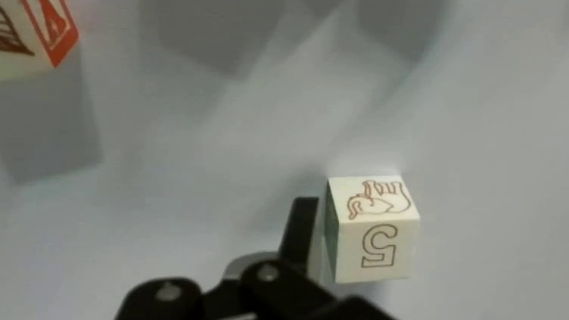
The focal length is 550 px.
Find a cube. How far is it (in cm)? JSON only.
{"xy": [371, 223], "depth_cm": 19.7}
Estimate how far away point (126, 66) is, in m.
0.187
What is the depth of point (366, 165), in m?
0.222
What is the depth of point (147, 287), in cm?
10.8
